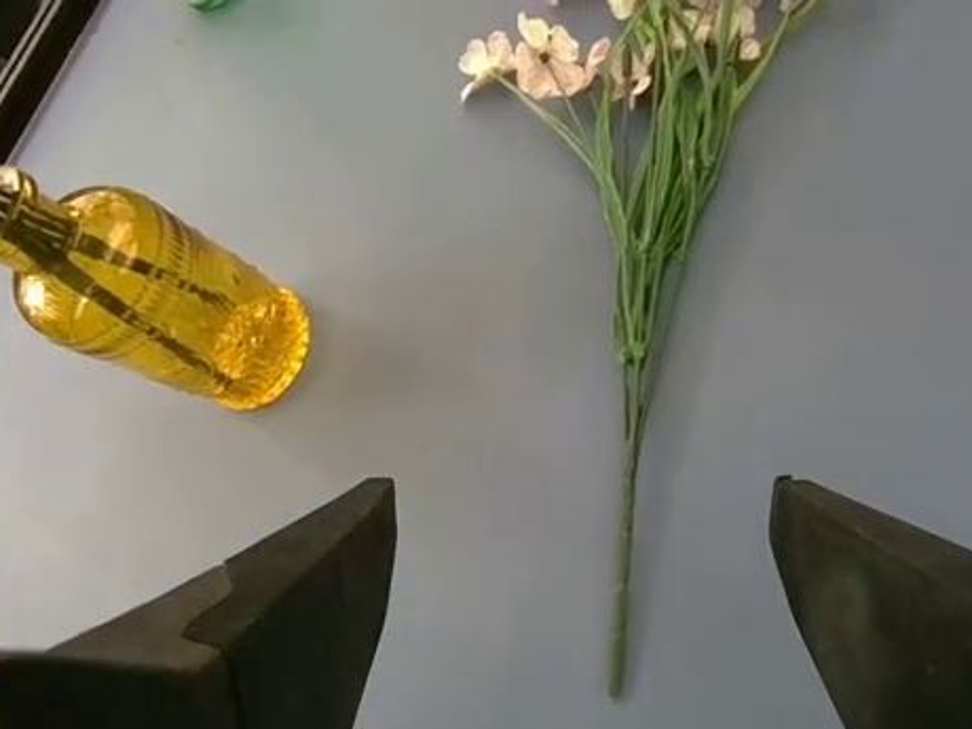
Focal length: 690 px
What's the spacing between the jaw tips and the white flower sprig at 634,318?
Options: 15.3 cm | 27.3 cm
15.3 cm
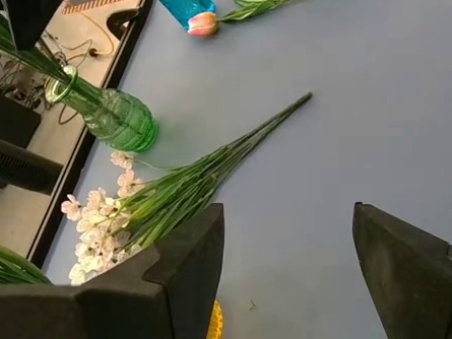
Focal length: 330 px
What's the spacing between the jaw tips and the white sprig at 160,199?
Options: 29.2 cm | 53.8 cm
29.2 cm
